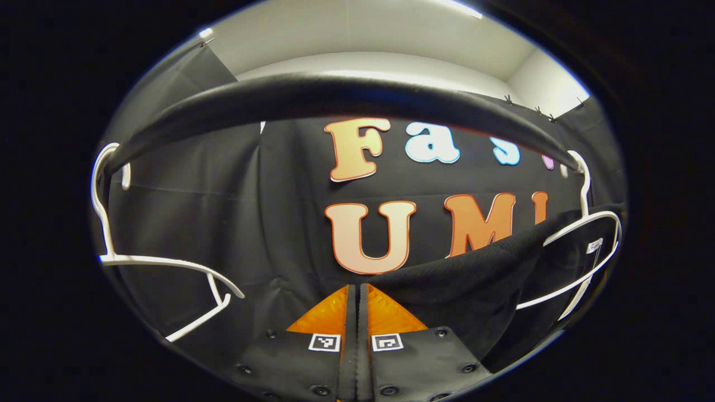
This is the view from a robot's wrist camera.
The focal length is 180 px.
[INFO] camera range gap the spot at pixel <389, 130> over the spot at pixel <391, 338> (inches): 25.7
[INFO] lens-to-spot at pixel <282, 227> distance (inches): 26.7
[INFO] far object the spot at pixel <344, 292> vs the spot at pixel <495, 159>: spot at pixel <495, 159>
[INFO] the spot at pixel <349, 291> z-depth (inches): 4.8
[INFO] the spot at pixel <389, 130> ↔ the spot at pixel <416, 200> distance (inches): 14.4
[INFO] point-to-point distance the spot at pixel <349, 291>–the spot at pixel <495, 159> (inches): 32.3
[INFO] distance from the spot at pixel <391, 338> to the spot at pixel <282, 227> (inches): 27.3
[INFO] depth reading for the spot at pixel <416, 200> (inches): 25.3
